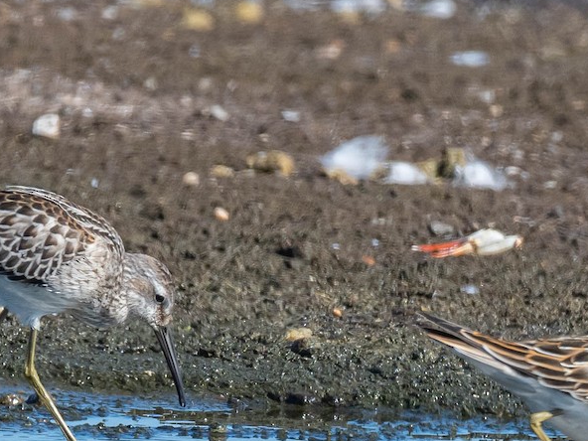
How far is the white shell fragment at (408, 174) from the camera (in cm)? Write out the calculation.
Edge pixels: (384, 173), (428, 176)
True size ≈ 29.7 cm
Size in pixels = sqrt((428 - 384)^2 + (176 - 173)^2) = 44 px
Focal length ≈ 1750 px
Depth = focal length * true size / size in pixels = 1750 * 29.7 / 44 = 1181.2 cm
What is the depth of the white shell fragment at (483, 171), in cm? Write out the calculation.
Edge pixels: (454, 171), (508, 182)
True size ≈ 37.3 cm
Size in pixels = sqrt((508 - 454)^2 + (182 - 171)^2) = 55 px
Depth = focal length * true size / size in pixels = 1750 * 37.3 / 55 = 1186.8 cm
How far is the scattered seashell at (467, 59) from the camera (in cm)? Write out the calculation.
Edge pixels: (450, 58), (488, 60)
True size ≈ 33.7 cm
Size in pixels = sqrt((488 - 450)^2 + (60 - 58)^2) = 38 px
Depth = focal length * true size / size in pixels = 1750 * 33.7 / 38 = 1552.0 cm
